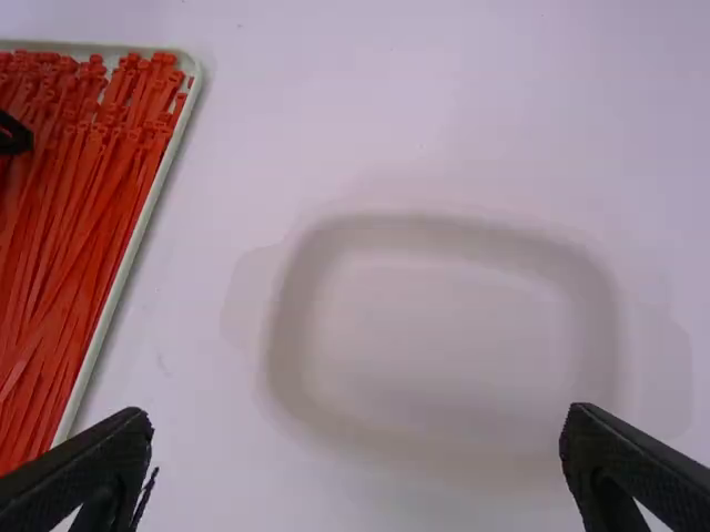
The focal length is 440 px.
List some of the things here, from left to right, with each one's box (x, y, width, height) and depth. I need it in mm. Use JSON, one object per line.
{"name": "white plastic tray", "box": [0, 40, 203, 407], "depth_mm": 380}
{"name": "black plastic part", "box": [0, 110, 33, 45], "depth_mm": 312}
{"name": "red zip tie", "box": [102, 69, 23, 39], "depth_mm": 356}
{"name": "red zip tie", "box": [115, 70, 21, 35], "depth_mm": 355}
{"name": "red zip tie", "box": [169, 93, 18, 36], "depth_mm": 346}

